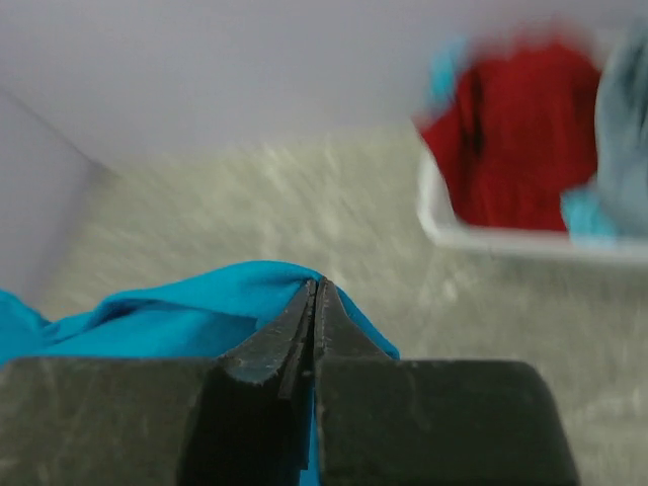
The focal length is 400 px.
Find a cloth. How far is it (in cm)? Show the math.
Location: (513, 144)
Edges: (420, 133), (593, 137)
Span in pixels = √((593 - 420)² + (137 - 133)²) = 173 px
True span ≈ 18.0 cm
Distance from the camera = focal length × true span / span in pixels = 400 × 18.0 / 173 = 41.6 cm
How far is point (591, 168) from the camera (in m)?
0.42
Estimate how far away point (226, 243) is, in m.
0.64
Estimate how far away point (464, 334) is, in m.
0.45
